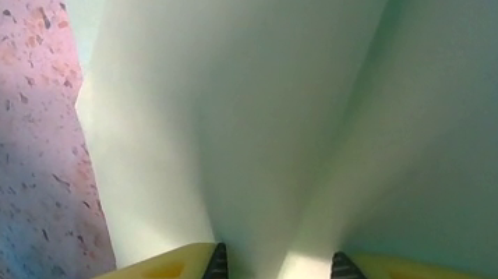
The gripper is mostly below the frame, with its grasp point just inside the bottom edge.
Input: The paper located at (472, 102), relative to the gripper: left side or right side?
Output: right
